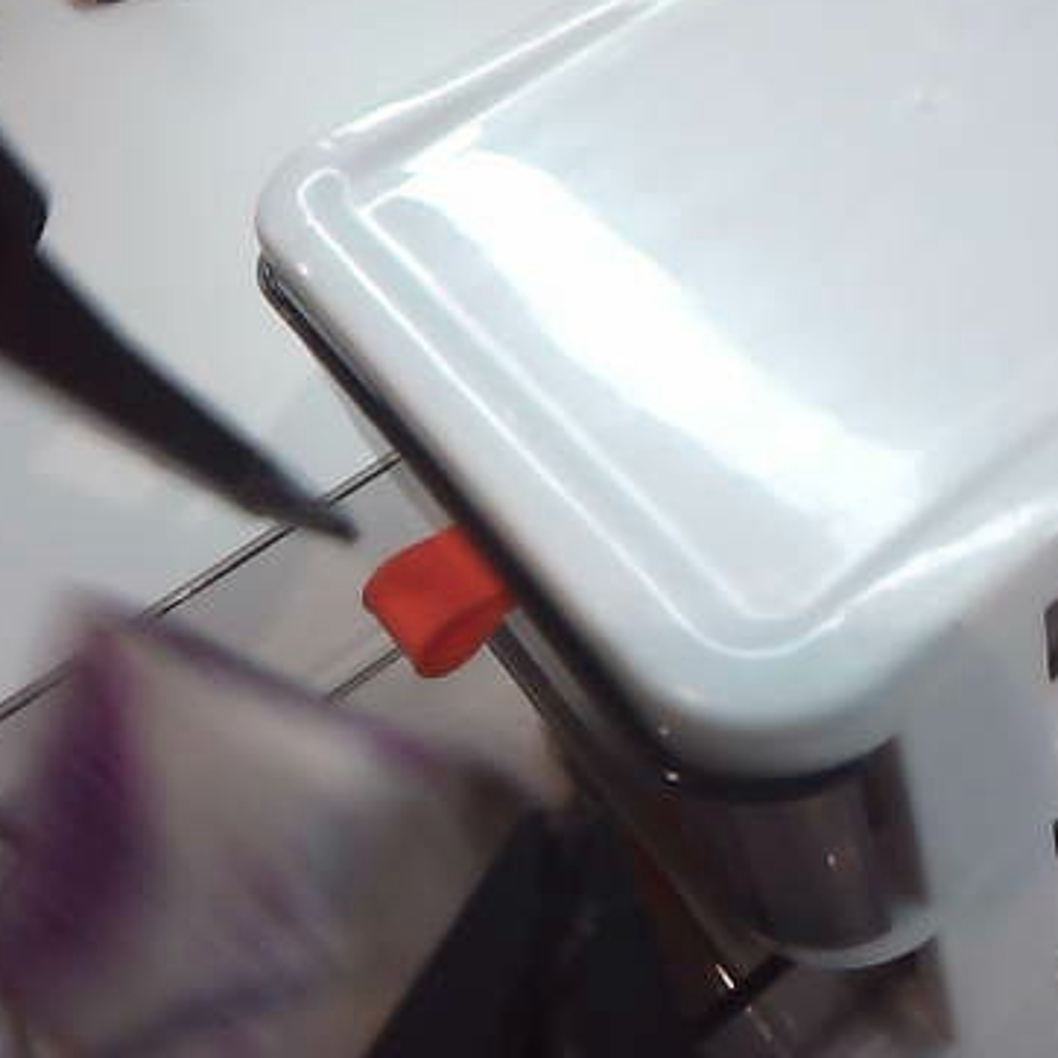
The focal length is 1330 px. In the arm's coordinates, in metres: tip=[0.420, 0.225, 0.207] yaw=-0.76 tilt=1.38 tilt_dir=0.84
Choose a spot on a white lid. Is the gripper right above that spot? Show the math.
White lid: pixel (860, 261)
Where the gripper would land: (626, 987)
Error right in the image ≈ 0.025 m
Error up in the image ≈ 0.084 m
Image right, in the arm's axes = (cos(yaw), sin(yaw)) = (cos(-0.76), sin(-0.76)) = (0.725, -0.689)
Image up, in the arm's axes = (-sin(yaw), cos(yaw)) = (0.689, 0.725)
Move = error right · image right + error up · image up = 0.025 · (0.725, -0.689) + 0.084 · (0.689, 0.725) = (0.076, 0.044) m
Goal = tip + move = (0.420, 0.225) + (0.076, 0.044) = (0.496, 0.269) m
Length of the move = √(0.076² + 0.044²) = 0.088 m
Lined up (within 0.02 m)? 0.088 ≥ 0.02, so no
